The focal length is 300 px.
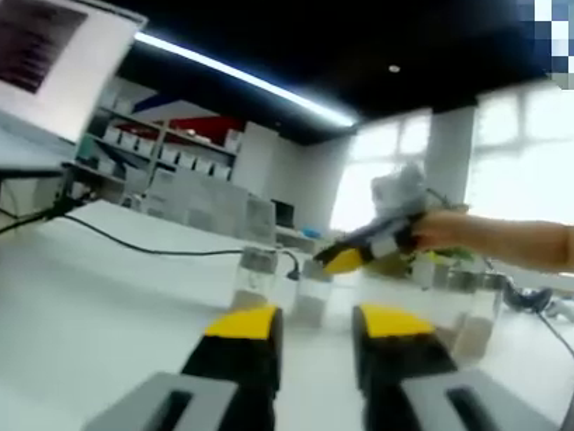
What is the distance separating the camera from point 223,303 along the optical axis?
387mm

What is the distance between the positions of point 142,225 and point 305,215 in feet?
15.954

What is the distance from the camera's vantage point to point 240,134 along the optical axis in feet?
17.754

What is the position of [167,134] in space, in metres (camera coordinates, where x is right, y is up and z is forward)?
(-2.173, 1.389, 4.815)

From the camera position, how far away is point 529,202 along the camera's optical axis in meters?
1.915

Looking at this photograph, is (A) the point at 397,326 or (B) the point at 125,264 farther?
(B) the point at 125,264

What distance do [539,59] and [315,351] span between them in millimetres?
3313

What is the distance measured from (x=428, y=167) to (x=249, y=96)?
3360mm

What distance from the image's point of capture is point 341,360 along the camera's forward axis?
28.8 cm

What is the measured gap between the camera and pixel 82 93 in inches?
11.84

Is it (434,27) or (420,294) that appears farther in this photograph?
(434,27)

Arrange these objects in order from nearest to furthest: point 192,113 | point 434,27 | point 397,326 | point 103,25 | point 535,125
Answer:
point 397,326
point 103,25
point 535,125
point 434,27
point 192,113

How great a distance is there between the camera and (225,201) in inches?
64.06

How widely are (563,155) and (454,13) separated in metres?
1.624

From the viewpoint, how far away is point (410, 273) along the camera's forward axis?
115.6 cm

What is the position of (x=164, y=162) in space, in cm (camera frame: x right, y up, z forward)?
(-216.3, 87.5, 478.2)

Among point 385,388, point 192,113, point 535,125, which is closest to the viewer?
point 385,388

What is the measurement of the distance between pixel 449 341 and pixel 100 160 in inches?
217.45

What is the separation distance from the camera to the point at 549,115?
5.798ft

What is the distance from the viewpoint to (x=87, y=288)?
0.260 metres

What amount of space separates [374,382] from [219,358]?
43mm

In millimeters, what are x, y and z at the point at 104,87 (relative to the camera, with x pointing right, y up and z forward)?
(-259, 164, 320)
